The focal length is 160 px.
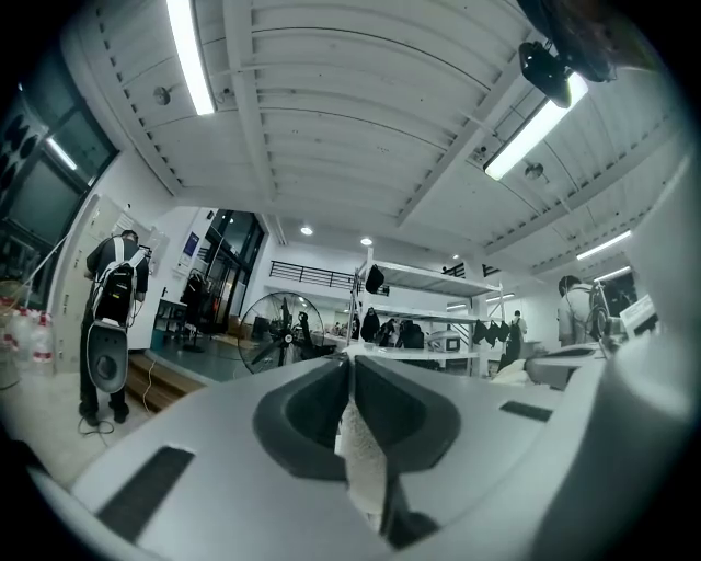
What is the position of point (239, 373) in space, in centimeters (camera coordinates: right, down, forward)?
(-159.2, 139.7, 193.4)

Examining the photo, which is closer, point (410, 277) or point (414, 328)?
point (410, 277)

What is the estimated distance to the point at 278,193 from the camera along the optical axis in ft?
7.105

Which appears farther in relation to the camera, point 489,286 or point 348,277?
point 348,277

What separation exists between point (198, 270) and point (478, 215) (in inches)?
220.15

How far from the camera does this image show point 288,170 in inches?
69.59

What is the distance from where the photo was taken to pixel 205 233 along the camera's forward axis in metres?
2.886

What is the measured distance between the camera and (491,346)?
5.167ft

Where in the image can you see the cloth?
(363, 459)

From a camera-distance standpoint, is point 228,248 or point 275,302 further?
point 228,248

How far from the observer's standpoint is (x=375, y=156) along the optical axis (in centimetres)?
149.9

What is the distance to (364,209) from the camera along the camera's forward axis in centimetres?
233.1

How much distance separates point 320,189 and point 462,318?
2.343 meters

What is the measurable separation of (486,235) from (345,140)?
2682mm

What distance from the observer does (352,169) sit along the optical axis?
1.700m

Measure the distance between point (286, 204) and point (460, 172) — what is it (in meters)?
2.241

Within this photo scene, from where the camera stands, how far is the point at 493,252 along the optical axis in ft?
8.054

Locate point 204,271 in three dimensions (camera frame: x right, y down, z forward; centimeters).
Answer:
(-364.7, -13.9, 337.3)
